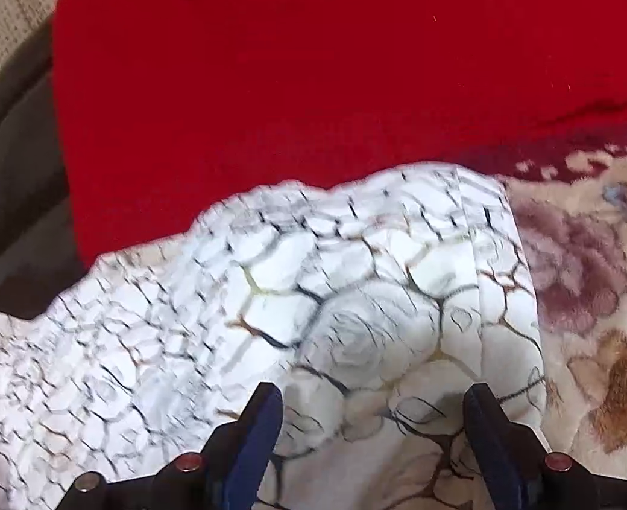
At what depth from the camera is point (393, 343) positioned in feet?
0.472

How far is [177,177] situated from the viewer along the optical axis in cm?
40.3

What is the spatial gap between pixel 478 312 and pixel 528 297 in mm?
28

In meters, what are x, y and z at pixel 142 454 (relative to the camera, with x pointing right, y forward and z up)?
(-0.098, 0.167, -0.104)

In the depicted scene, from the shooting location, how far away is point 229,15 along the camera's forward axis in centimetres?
38.1

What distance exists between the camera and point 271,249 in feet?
0.662

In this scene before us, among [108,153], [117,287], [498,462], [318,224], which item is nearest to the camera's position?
[498,462]

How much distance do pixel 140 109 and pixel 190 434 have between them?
0.391 meters

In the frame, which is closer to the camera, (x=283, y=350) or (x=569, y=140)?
(x=283, y=350)

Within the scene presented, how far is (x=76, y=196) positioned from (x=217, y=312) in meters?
0.370

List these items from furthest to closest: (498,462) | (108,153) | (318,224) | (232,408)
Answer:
(108,153), (318,224), (232,408), (498,462)

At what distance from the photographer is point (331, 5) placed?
0.360m

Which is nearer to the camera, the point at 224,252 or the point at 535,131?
the point at 224,252

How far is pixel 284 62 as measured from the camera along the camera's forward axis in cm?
37.8

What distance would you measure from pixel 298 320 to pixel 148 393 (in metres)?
0.124

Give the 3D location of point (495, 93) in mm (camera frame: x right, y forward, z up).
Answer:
(191, 344, 183)

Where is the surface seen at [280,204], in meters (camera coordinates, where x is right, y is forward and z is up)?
(-0.022, 0.240, 0.032)

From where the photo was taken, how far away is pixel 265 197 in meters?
0.260

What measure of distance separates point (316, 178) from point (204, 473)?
345 millimetres

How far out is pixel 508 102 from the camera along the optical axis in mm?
342

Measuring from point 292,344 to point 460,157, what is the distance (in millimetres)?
280

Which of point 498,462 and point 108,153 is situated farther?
point 108,153

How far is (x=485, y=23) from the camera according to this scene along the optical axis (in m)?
0.331
